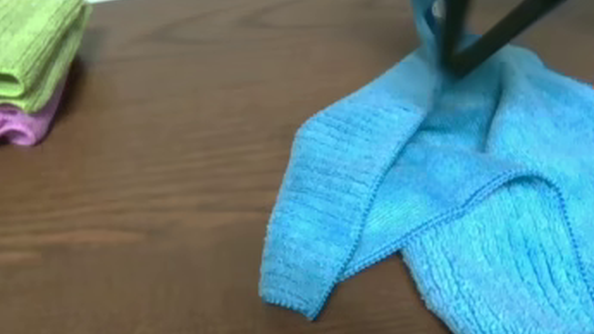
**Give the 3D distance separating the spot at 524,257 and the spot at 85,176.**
27 centimetres

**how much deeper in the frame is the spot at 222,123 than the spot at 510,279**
14 centimetres

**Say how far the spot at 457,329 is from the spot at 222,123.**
22 centimetres

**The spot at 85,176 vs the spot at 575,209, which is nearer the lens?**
the spot at 575,209

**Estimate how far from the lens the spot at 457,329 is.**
25 centimetres

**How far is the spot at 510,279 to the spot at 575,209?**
7 centimetres

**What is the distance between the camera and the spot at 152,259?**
31 centimetres

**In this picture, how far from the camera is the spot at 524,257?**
27 centimetres

